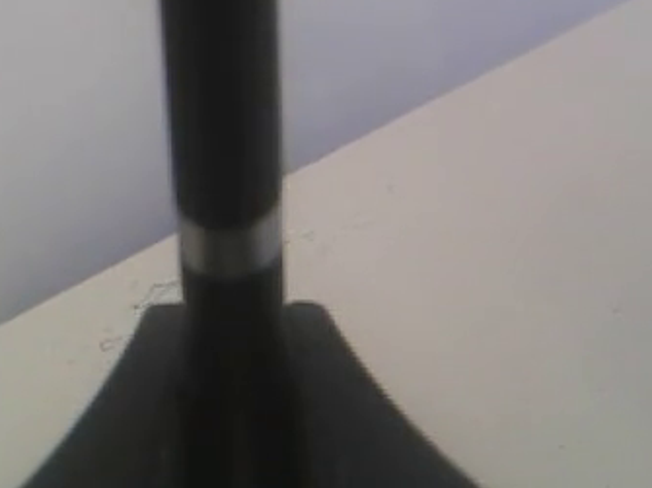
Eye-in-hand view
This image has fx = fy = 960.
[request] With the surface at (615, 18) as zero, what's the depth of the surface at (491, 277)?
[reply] -7cm
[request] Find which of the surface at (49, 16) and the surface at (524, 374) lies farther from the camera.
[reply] The surface at (49, 16)
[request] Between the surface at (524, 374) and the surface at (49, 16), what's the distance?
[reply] 25cm
